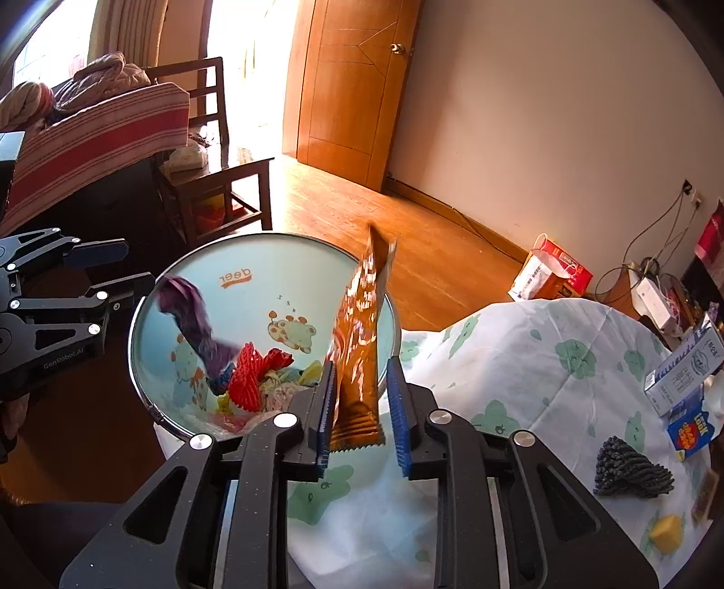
the point at (x=527, y=231) depth from viewpoint = 1.378 metres
the pale-blue cartoon-printed bin liner near (x=235, y=277) range from camera = 0.292 metres
the point at (x=312, y=100) camera distance = 1.605 metres
the point at (x=477, y=426) camera range = 0.152 metres
range to the point at (x=493, y=80) = 1.015 metres
the point at (x=163, y=391) z-depth = 0.176 metres
distance between the point at (x=415, y=299) and the pale-blue cartoon-printed bin liner near (x=235, y=277) = 0.921 metres
